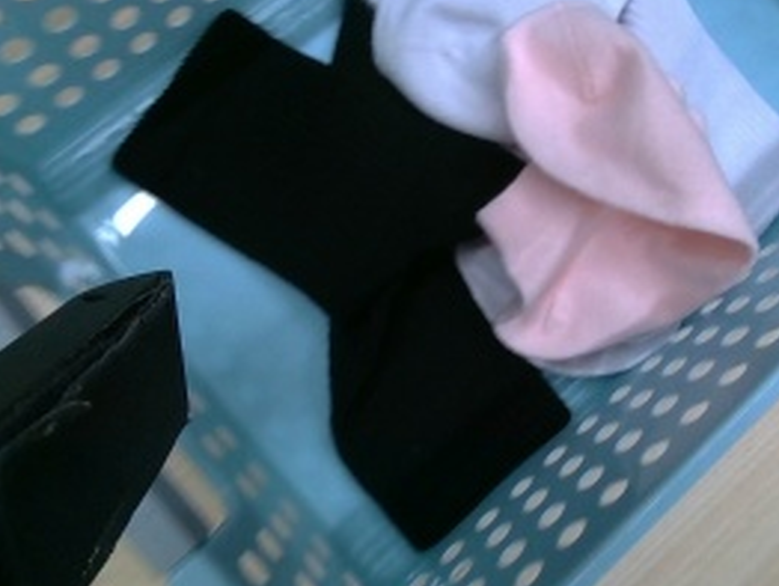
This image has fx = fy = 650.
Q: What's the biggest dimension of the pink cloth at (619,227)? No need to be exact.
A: 11 cm
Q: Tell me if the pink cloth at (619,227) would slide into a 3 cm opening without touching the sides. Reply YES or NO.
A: NO
